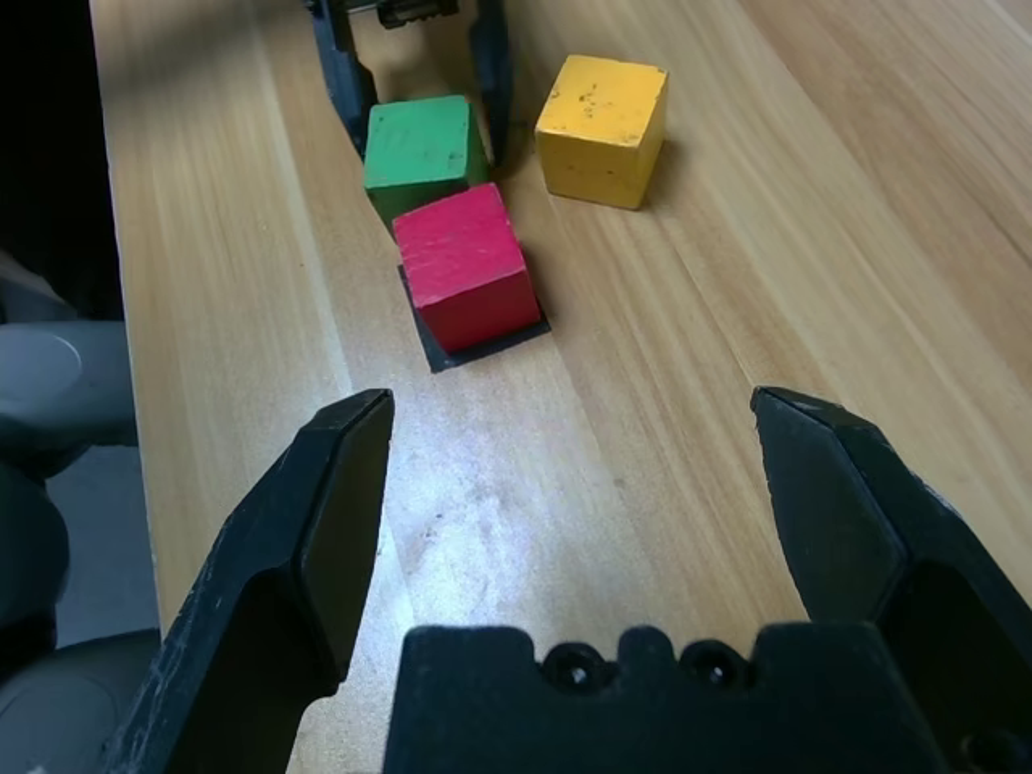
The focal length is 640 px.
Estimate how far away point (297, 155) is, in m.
0.298
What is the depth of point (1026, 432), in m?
0.205
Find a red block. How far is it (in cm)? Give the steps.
Location: (463, 262)
Endpoints: (439, 202), (490, 339)
Size in pixels = √((490 − 439)² + (339 − 202)²) = 146 px
Actual size ≈ 5.4 cm
Depth = focal length × actual size / size in pixels = 640 × 5.4 / 146 = 23.7 cm
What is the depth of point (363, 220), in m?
0.279
